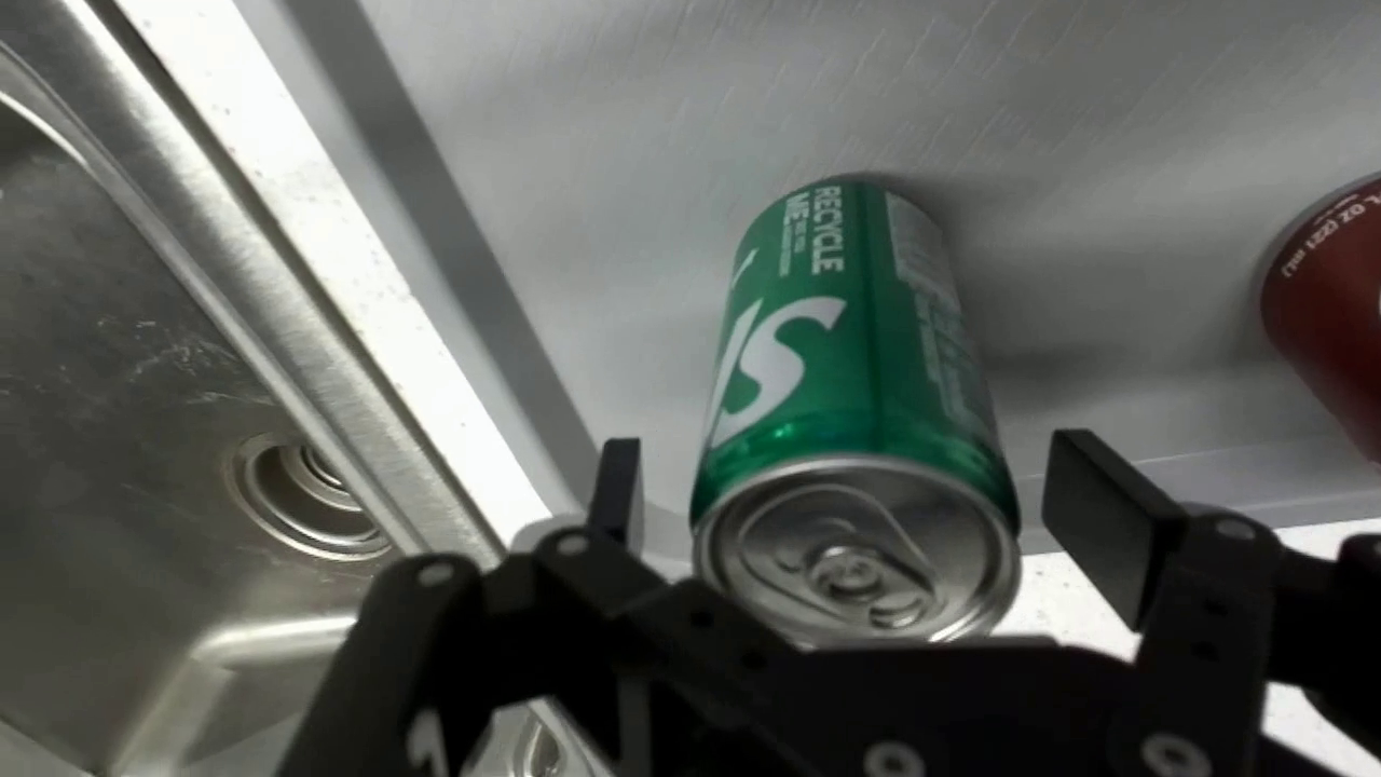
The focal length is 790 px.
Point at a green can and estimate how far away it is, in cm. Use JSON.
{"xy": [856, 494], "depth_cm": 12.7}
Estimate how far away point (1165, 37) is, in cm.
16.9
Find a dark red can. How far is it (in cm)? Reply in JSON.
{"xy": [1321, 292], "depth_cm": 17.5}
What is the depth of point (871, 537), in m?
0.131
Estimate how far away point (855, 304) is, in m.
0.152
